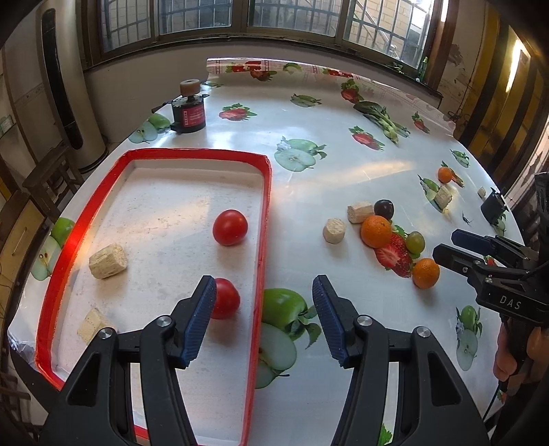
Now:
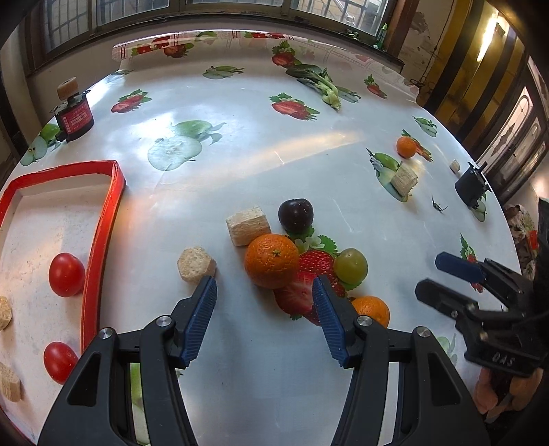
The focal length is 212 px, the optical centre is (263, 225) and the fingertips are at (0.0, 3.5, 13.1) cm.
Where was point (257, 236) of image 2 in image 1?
[368, 216]
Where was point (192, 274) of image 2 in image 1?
[337, 232]
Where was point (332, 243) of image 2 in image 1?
[402, 230]
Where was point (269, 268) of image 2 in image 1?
[380, 231]
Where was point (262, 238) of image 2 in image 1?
[372, 217]
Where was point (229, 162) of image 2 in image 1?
[336, 173]
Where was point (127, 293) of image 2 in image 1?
[282, 246]
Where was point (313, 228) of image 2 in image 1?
[391, 220]
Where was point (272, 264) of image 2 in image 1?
[381, 229]
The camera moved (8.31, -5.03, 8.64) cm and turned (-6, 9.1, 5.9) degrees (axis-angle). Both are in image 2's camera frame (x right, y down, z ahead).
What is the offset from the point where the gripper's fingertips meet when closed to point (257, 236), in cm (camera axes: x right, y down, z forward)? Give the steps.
Match in image 1: (368, 216)
Lens distortion: too large to triangulate
Estimated depth ≈ 14.7 cm
Right of the camera = (x − centre x) × depth ÷ focal length = (257 − 263) × 14.7 ÷ 212 = -0.4 cm
Down from the camera = (y − centre y) × depth ÷ focal length = (236 − 225) × 14.7 ÷ 212 = 0.8 cm
From the fingertips = (right, down, depth) − fingertips = (-0.4, 0.8, 14.7) − (0.0, 3.5, 13.1) = (-0.4, -2.7, 1.6) cm
Is that point where the fingertips would close? no
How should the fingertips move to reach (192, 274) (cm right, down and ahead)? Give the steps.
Match in image 1: (337, 232)
Lens distortion: small
Without the rotation = (337, 232) rotated by (6, -9.1, -5.9) degrees = (300, 204)
Shift in x = 300 − 192 = 108 px
Pixels from centre = 300 − 263 = 37 px
Depth = (focal length × move right − pixels from centre × move ahead) ÷ shift = (212 × 8.31 − 37 × 8.64) ÷ 108 = (1761.72 − 319.68) ÷ 108 = 1442.04 ÷ 108 = 13.4 cm
Right of the camera ≈ -4.7 cm
Down from the camera ≈ 3.3 cm
From the fingertips = (right, down, depth) − fingertips = (-4.7, 3.3, 13.4) − (0.0, 3.5, 13.1) = (-4.7, -0.2, 0.3) cm
Is that point where the fingertips would close? maybe
